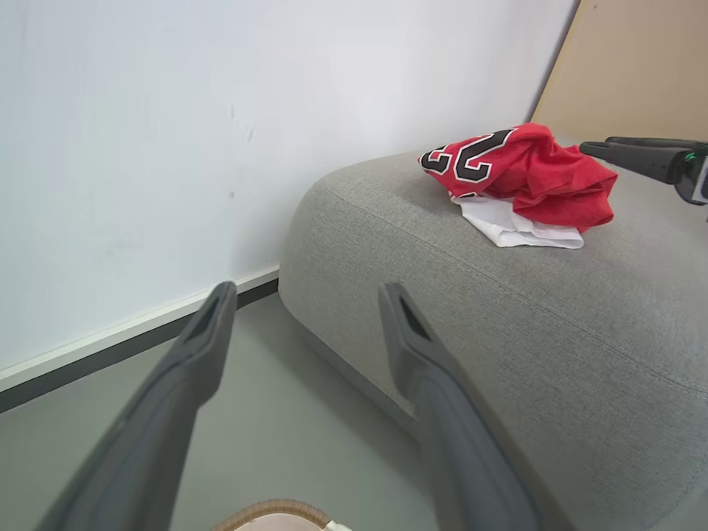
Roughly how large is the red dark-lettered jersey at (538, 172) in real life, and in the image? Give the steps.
Physical span ≈ 18.2 cm
Opposite edges: (448, 145), (608, 194)
Span in the image = √((608 - 448)² + (194 - 145)²) = 167 px
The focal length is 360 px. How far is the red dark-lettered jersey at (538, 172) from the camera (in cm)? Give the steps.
Distance = focal length × physical span / span in the image = 360 × 18.2 / 167 = 39.2 cm
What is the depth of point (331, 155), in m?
0.686
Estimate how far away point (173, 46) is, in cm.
40.7
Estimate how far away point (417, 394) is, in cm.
8.4
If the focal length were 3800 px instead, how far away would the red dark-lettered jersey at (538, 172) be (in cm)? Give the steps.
Distance = focal length × physical span / span in the image = 3800 × 18.2 / 167 = 414.1 cm
